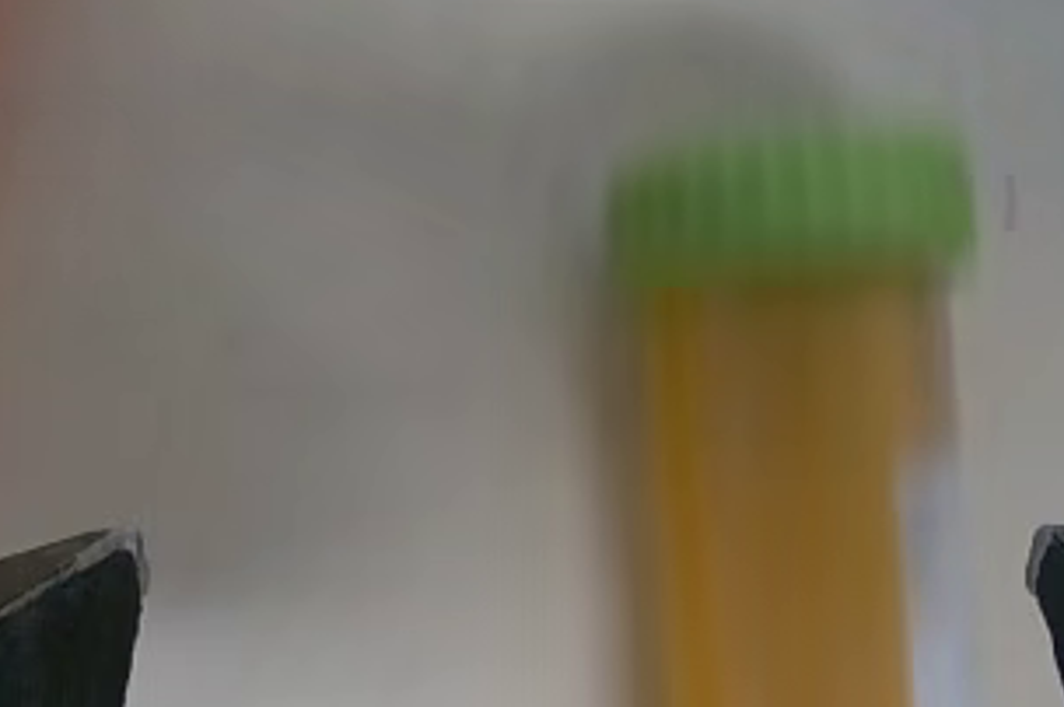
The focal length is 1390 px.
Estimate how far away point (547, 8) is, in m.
0.150
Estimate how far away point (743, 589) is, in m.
0.135
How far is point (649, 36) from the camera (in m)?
0.152
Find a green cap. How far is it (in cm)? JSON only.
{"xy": [873, 194], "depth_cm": 13.0}
